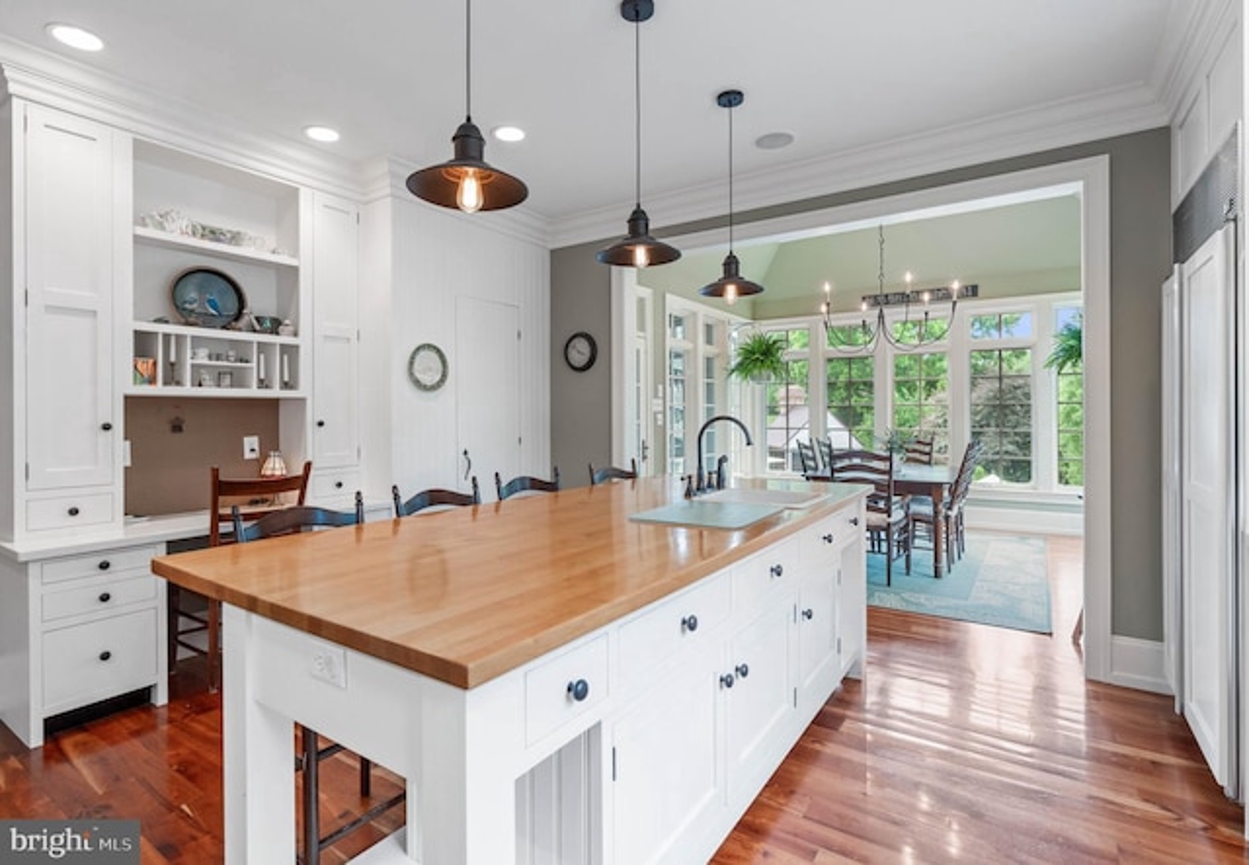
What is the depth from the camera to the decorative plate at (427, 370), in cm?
412.1
